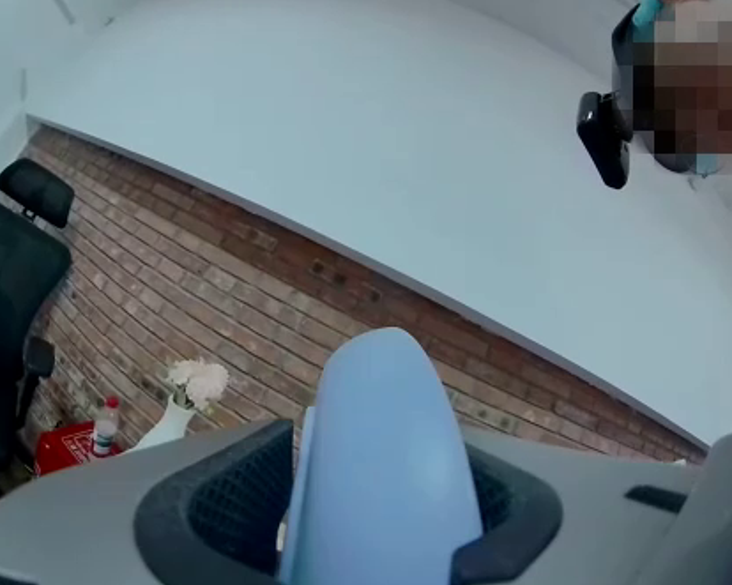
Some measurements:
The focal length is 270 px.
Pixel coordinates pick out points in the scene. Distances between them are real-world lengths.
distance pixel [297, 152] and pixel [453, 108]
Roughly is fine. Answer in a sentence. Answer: It comes to 604 millimeters.
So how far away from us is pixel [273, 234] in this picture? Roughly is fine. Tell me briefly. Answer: Estimated at 848 millimeters.
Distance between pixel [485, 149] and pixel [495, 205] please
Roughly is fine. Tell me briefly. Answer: Somewhere around 232 millimeters.
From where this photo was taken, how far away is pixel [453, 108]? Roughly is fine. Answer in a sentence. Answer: It's about 862 millimeters away.
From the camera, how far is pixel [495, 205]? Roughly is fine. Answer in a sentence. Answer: That's 772 millimeters.
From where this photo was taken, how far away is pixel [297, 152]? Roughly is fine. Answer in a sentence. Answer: I'd estimate 764 millimeters.
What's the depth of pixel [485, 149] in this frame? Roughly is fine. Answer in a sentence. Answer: Pixel [485, 149] sits about 824 millimeters away.
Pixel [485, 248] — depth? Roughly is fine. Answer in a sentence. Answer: The camera is 735 millimeters from pixel [485, 248].
